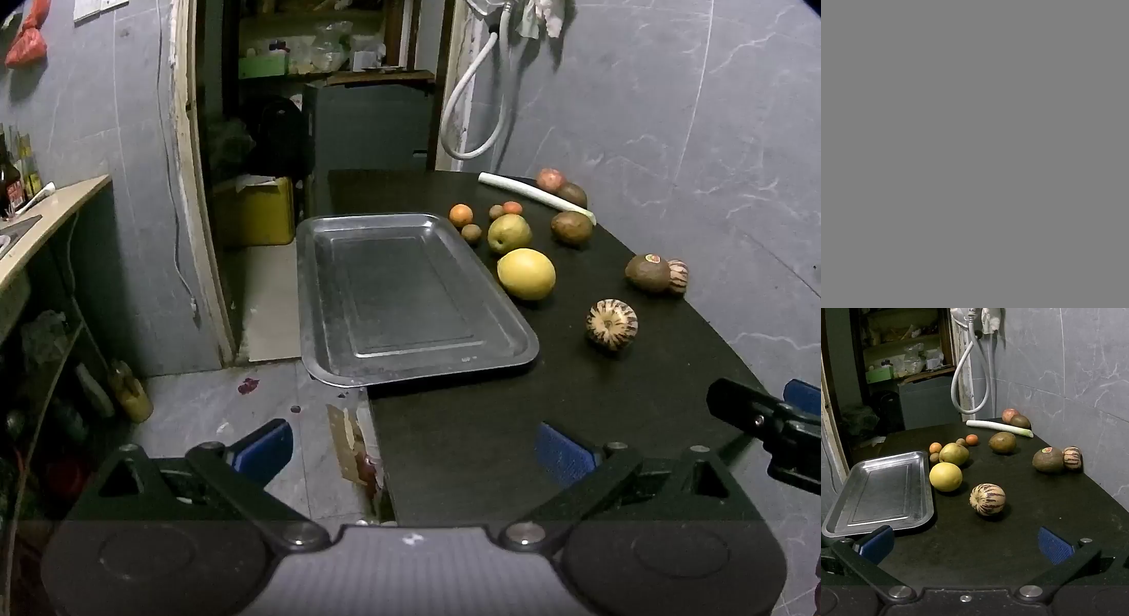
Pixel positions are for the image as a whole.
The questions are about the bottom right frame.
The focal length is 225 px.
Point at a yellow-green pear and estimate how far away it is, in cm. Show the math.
Location: (954, 454)
Opposite edges: (940, 450), (968, 457)
Size in the image = sqrt((968 - 940)^2 + (457 - 450)^2) = 29 px
True size ≈ 6.9 cm
Distance from the camera = focal length * true size / size in the image = 225 * 6.9 / 29 = 53.5 cm
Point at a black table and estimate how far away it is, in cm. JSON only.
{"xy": [1023, 551], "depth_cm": 28.8}
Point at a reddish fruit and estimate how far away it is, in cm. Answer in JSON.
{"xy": [1008, 414], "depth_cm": 75.1}
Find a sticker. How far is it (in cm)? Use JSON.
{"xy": [1047, 450], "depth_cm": 45.0}
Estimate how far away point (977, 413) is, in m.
1.130
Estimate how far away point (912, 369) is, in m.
2.123
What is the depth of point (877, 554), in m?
0.105
